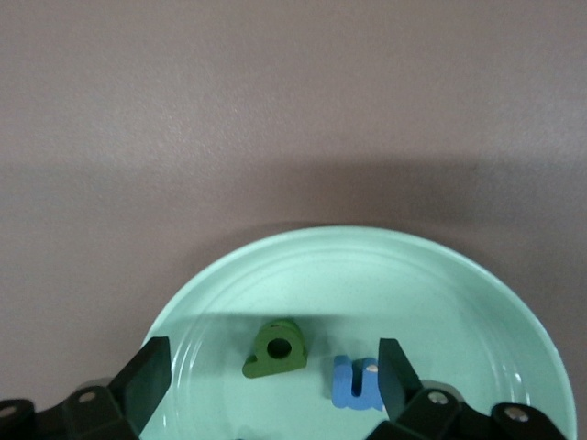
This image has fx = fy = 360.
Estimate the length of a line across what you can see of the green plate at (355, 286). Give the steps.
Actual size ≈ 16.7 cm
Edge pixels: (149, 333), (546, 333)
Apparent size = 546 − 149 = 397 px
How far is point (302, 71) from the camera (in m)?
0.161
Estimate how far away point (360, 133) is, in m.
0.163
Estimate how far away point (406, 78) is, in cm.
15.8
